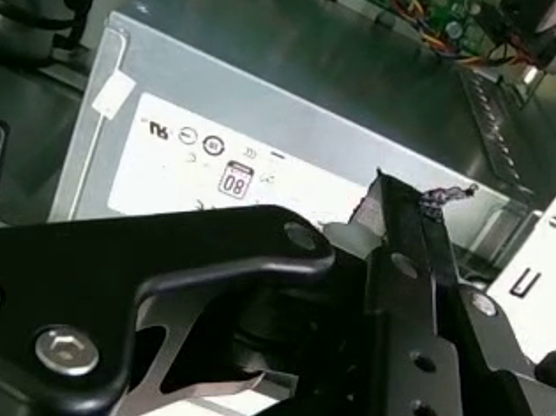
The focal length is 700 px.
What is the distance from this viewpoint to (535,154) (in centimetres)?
25.8

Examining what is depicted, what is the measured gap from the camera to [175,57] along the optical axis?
8.16 inches

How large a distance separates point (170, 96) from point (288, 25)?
0.073 meters

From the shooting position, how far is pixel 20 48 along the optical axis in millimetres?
364

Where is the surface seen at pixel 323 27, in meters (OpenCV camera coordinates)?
(0.019, -0.073, 0.290)

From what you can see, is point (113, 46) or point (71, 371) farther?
point (113, 46)

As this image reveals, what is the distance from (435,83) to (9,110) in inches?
7.56

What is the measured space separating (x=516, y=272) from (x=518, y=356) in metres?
0.106

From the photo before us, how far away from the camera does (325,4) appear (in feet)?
1.070

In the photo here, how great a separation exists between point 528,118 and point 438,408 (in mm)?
231

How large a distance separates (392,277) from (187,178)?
0.399 ft

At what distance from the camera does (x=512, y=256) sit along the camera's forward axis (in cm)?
20.8

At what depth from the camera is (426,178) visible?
0.214 m

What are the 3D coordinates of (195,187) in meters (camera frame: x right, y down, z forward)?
(-0.026, -0.006, 0.225)

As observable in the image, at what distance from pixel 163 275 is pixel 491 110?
233 millimetres

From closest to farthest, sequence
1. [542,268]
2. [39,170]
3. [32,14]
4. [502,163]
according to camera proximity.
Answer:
[542,268], [502,163], [39,170], [32,14]

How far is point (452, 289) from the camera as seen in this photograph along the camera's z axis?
122mm

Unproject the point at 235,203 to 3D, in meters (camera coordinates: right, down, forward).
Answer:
(-0.013, -0.001, 0.227)

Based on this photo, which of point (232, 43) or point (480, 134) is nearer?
point (232, 43)

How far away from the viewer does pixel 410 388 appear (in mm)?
83

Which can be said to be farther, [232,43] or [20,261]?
[232,43]

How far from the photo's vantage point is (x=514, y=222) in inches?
8.51

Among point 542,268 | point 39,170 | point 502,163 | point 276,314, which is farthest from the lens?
point 39,170
